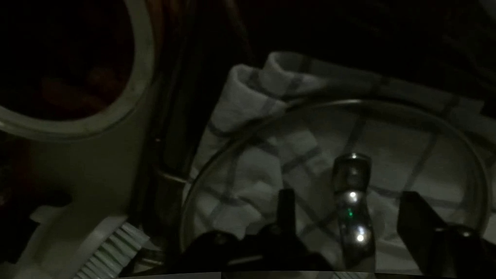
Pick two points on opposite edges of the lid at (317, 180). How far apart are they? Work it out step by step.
True size: about 14.7 cm
Edge pixels: (200, 172), (489, 194)
Size in the image = sqrt((489 - 200)^2 + (194 - 172)^2) = 290 px
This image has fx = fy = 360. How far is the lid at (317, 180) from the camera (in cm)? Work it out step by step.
Depth = focal length * true size / size in the image = 360 * 14.7 / 290 = 18.2 cm
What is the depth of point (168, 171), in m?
0.191
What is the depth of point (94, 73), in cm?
14.9
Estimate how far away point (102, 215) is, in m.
0.238
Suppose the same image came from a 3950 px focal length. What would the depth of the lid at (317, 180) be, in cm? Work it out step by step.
Depth = focal length * true size / size in the image = 3950 * 14.7 / 290 = 200.2 cm
